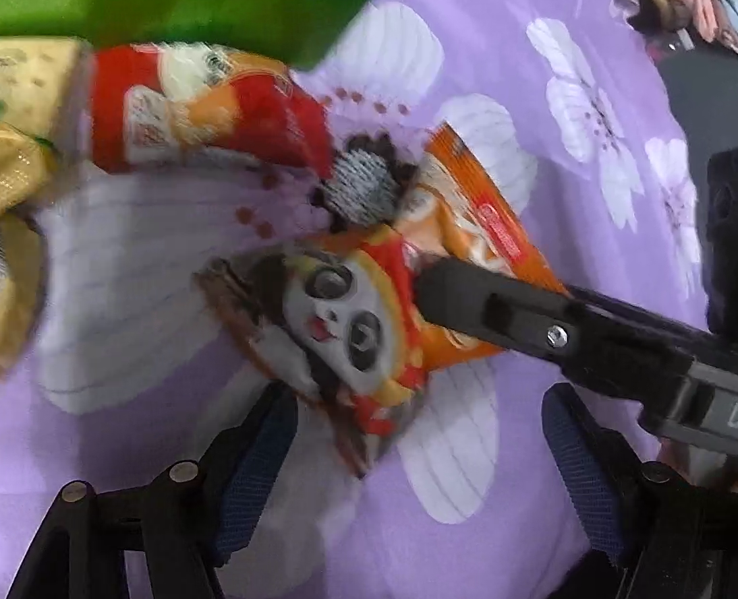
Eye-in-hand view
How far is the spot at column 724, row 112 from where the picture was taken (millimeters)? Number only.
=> 458
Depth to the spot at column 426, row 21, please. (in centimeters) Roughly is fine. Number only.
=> 21
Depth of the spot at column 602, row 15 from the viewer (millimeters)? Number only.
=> 473
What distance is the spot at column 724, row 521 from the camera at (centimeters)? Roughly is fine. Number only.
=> 5
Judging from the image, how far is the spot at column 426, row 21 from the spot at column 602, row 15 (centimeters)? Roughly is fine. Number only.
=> 51
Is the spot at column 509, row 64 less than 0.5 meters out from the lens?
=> Yes.
